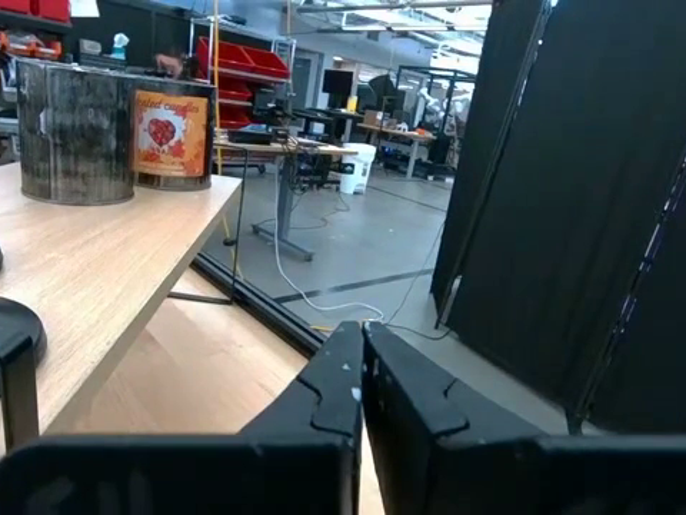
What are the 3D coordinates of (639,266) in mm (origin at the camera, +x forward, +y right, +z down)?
(1700, 1053, 33)

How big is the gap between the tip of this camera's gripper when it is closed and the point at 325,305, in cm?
254.9

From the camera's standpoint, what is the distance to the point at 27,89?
0.927 ft

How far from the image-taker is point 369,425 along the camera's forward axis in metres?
0.091

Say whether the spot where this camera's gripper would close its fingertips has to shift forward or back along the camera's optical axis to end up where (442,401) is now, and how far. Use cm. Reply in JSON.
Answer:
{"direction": "back", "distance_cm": 4.3}

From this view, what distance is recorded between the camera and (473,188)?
2466mm

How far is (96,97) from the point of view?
0.292 meters

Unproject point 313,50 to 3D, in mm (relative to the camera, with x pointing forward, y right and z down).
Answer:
(5382, -352, -2422)

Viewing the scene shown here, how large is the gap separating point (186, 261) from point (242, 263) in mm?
2809

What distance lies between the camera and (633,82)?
1705mm

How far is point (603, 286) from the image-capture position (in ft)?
5.944

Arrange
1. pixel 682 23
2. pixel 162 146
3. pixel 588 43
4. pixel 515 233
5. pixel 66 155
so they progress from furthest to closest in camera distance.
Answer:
pixel 515 233
pixel 588 43
pixel 682 23
pixel 162 146
pixel 66 155

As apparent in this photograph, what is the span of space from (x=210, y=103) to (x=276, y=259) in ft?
9.273

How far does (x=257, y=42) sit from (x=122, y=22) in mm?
1474

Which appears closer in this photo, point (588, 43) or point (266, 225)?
point (588, 43)

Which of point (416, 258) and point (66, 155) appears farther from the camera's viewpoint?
point (416, 258)

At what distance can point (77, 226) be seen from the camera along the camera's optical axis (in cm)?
26.6

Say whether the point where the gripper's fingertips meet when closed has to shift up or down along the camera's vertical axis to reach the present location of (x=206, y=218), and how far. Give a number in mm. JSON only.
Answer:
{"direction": "up", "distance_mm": 48}

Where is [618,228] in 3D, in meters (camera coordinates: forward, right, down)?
(1.761, 1.013, -0.108)

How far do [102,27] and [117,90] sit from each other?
496.6 centimetres

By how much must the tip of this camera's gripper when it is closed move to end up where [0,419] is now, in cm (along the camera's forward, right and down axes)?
(0.9, -9.7, 2.5)

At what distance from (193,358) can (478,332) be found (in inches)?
84.92

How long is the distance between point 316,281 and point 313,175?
89.25 inches

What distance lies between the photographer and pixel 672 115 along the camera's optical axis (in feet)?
5.247

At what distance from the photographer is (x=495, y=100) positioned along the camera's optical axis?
2317 millimetres

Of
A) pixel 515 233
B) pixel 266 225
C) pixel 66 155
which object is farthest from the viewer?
pixel 266 225
